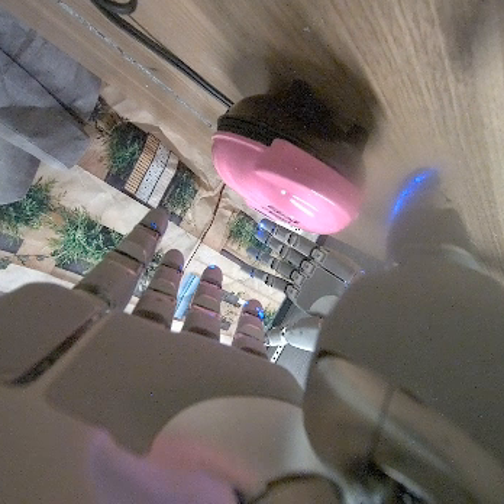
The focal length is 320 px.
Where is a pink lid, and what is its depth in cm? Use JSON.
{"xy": [286, 183], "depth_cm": 18.4}
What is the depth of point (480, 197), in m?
0.217
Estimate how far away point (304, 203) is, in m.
0.192
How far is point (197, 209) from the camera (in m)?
0.792
